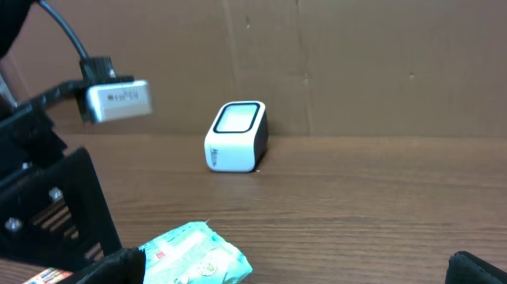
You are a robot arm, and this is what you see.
To line the gripper up with the pale green packet, it should move 7 centimetres left and 9 centimetres down.
In the gripper's forward direction, the gap from the tips to the small white barcode scanner at [236, 137] measures 41 centimetres.
Looking down the gripper's axis, the fingertips are behind the pale green packet by 9 centimetres.
Centering the tool tip on the small white barcode scanner at [236, 137] calls for a sideways translation of 10 centimetres left.
